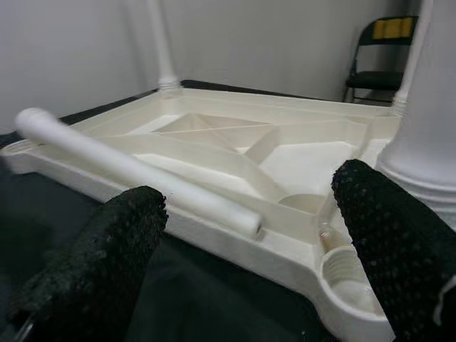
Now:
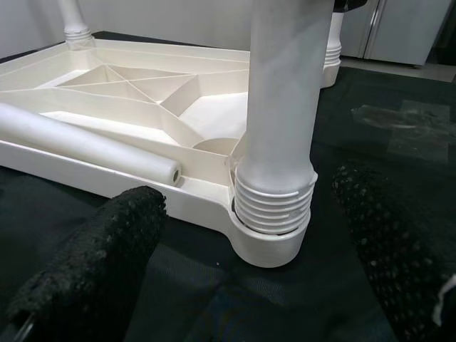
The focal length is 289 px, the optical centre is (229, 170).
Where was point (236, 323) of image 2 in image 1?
out of view
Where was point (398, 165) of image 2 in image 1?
out of view
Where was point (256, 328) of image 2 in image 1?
out of view
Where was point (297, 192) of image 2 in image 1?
hidden
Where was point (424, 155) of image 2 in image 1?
out of view
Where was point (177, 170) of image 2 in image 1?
[260, 224]
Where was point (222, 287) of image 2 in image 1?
out of view
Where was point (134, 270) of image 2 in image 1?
on the gripper
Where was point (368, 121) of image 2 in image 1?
out of view
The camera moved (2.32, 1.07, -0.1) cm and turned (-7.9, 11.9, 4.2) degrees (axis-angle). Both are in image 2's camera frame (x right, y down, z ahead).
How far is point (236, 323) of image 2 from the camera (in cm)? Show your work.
In image 1: out of view, so can't triangulate
Depth by eye ≈ 18.1 cm
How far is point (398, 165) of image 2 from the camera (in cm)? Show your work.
In image 1: out of view, so can't triangulate
Depth by eye ≈ 31.0 cm
